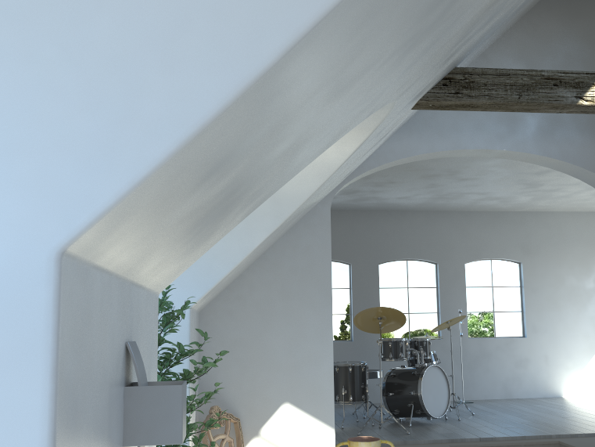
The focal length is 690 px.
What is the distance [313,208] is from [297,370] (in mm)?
1259

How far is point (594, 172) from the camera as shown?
576cm

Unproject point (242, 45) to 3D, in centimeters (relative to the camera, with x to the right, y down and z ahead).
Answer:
(-8, -25, 100)

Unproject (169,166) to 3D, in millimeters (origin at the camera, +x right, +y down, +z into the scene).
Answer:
(-189, -84, 1031)

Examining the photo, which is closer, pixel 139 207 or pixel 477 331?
pixel 139 207

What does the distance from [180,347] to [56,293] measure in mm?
2616

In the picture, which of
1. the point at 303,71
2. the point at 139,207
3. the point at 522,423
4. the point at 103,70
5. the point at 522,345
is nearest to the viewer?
the point at 103,70

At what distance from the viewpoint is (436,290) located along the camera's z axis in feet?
35.6

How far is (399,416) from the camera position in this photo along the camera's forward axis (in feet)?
27.5

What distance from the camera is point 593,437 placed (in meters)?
7.15

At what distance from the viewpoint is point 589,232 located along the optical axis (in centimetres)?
1113

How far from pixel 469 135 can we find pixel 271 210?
2348 millimetres

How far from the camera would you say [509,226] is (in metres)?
11.0

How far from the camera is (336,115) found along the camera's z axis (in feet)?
6.49

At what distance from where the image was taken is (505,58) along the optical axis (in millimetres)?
5824

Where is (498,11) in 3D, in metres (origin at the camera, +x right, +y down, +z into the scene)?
(0.98, -1.04, 3.35)

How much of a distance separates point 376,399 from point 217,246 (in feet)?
22.9

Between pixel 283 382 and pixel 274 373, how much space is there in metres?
0.10

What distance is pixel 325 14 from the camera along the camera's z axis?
1000mm

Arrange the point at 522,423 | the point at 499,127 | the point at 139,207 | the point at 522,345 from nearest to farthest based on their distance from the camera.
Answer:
the point at 139,207 → the point at 499,127 → the point at 522,423 → the point at 522,345

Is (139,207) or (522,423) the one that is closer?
(139,207)

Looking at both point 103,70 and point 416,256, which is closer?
point 103,70

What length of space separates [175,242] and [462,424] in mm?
7170
